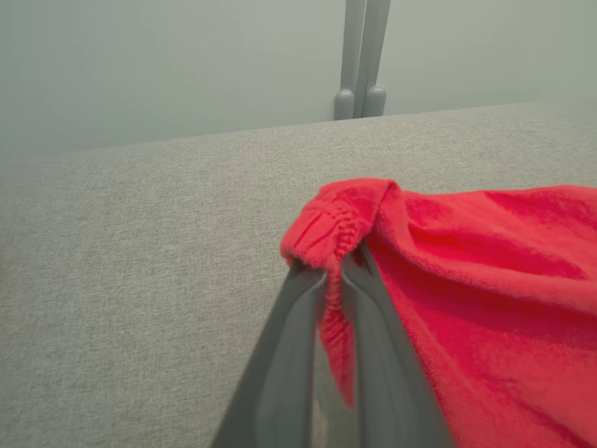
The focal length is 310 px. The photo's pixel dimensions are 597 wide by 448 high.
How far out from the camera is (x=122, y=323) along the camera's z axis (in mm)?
182

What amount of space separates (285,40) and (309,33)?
0.134ft

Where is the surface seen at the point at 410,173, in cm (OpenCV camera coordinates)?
(9.5, -4.4, 25.1)

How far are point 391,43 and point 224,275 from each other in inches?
20.48

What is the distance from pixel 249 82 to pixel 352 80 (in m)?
0.191

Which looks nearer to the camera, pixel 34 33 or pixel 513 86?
pixel 34 33

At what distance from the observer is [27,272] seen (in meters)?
0.207

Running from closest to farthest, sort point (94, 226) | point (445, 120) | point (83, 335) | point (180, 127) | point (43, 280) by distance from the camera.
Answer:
point (83, 335) → point (43, 280) → point (94, 226) → point (445, 120) → point (180, 127)

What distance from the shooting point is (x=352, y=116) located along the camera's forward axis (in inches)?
23.64

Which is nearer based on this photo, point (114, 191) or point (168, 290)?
point (168, 290)

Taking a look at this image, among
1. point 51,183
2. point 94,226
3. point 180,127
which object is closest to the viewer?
point 94,226

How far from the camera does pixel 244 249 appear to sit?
0.209 m

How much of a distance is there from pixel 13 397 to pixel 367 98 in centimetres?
62.1

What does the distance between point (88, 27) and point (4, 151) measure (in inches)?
11.89

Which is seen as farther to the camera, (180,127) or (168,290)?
(180,127)

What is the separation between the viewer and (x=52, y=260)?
212 mm

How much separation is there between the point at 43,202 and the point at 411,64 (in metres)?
0.588

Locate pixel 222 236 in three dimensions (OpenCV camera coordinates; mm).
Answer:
(-52, 8, 217)

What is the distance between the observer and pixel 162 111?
544 millimetres

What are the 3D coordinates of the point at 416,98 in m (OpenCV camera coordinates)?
(0.249, -0.265, 0.607)

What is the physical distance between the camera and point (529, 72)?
0.579m

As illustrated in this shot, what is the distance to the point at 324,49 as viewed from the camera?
50.2cm

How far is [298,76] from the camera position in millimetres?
532
